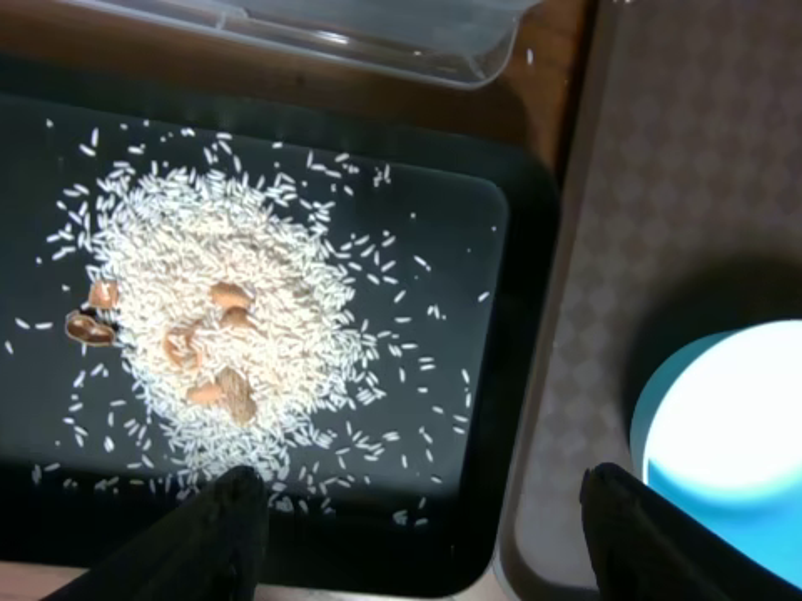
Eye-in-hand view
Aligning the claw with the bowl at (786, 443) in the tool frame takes 18 cm to the right and 10 cm down.
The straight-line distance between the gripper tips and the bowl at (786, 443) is 25 cm.
